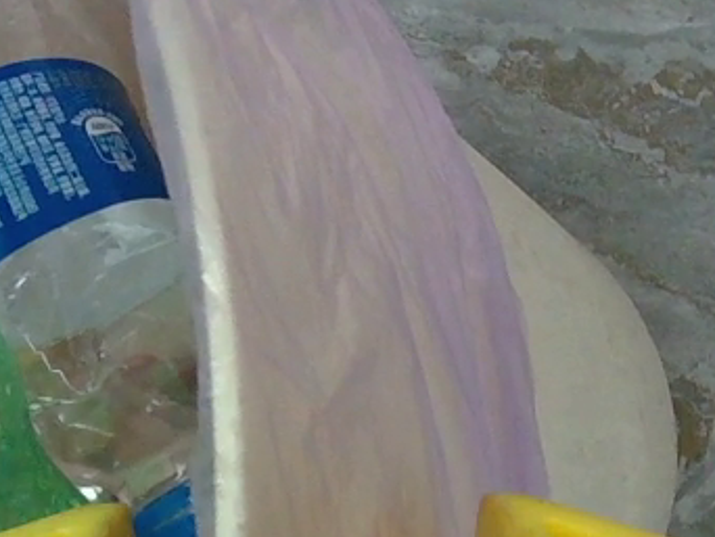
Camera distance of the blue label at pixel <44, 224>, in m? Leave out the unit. 0.160
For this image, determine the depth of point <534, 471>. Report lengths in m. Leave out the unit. 0.123
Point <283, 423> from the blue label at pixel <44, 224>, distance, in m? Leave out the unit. 0.108
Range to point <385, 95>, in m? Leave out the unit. 0.115
